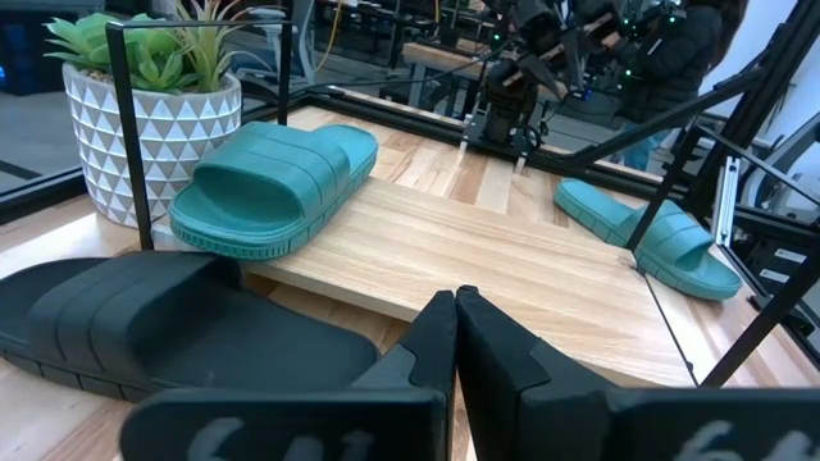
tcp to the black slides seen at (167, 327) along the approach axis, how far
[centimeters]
10.6 cm
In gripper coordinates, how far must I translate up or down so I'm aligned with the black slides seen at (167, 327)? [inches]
down by 2.9 in
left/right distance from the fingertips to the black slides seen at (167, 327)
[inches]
left by 6.0 in
